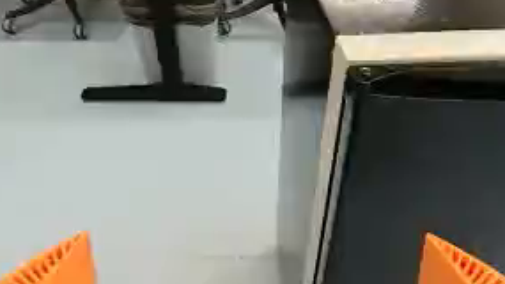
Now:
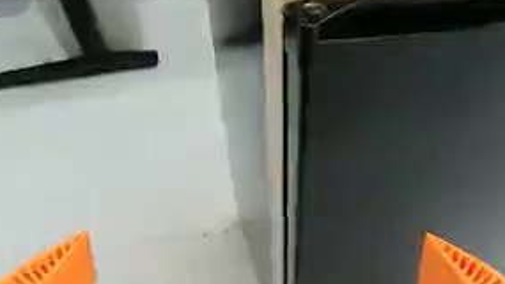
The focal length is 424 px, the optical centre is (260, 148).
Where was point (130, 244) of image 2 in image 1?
[175, 253]
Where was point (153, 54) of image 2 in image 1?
[222, 91]
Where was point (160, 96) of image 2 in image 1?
[224, 128]
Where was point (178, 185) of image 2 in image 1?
[226, 210]
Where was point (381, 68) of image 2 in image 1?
[416, 120]
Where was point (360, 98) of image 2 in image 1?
[398, 141]
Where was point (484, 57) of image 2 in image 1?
[499, 125]
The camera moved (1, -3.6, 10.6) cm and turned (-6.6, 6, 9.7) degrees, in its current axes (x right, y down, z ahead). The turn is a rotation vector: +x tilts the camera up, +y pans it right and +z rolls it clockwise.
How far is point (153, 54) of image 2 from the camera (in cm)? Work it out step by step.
Same point in image 1: (222, 91)
Lens distortion: small
Corrected for the turn = (222, 91) rotated by (6.6, -6, -9.7) degrees = (162, 51)
Shift in x = 162 - 153 = 9 px, too small to triangulate
Depth by eye ≈ 146.1 cm
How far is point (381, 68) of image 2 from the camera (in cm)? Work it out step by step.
Same point in image 1: (416, 120)
Lens distortion: small
Corrected for the turn = (416, 120) rotated by (6.6, -6, -9.7) degrees = (359, 50)
Shift in x = 359 - 381 = -22 px
Pixels from centre = 359 - 260 = 99 px
Depth = (focal length × move right - pixels from centre × move ahead) / shift = (424 × 1 - 99 × 10.6) / (-22) = (424 - 1049.4) / (-22) = -625.4 / (-22) = 28.4 cm
